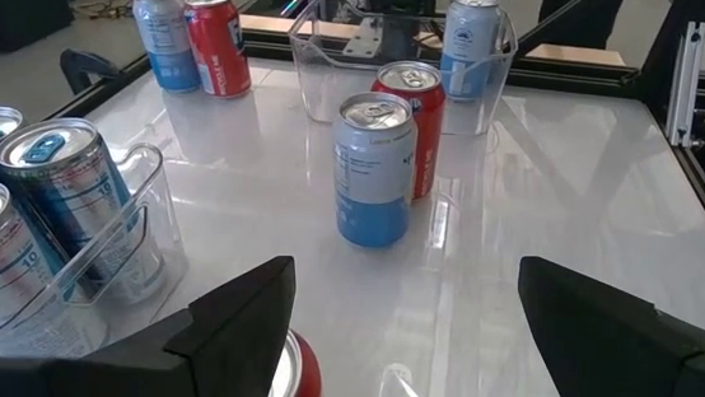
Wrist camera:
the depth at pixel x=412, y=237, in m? approx. 0.384 m
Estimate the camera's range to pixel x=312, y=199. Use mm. approx. 426 mm
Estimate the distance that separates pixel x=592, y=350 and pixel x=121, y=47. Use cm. approx. 355.9 cm
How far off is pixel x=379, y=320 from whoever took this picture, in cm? approx. 32.0 cm
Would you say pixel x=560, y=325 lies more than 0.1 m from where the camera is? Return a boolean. false
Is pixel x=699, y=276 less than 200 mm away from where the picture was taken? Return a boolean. false
